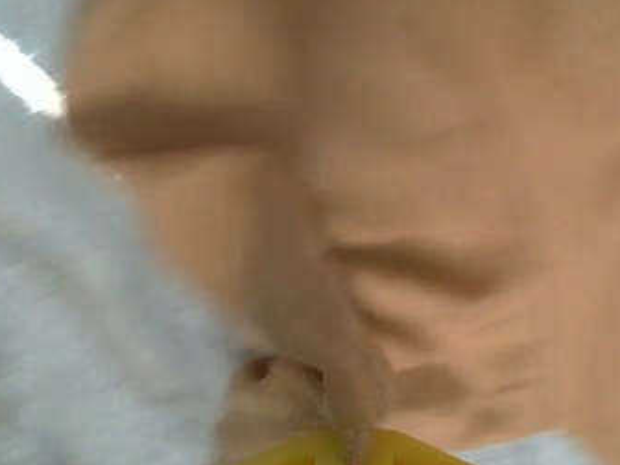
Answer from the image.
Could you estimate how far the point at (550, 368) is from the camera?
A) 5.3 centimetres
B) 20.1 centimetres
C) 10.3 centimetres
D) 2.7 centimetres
B
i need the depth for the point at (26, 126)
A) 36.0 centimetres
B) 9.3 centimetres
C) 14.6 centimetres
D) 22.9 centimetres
C
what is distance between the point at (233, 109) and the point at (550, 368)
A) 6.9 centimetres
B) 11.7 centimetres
B
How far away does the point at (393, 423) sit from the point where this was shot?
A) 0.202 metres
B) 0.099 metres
A
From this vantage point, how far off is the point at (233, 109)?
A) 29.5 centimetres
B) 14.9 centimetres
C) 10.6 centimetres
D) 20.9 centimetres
B
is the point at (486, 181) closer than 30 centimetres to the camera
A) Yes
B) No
A
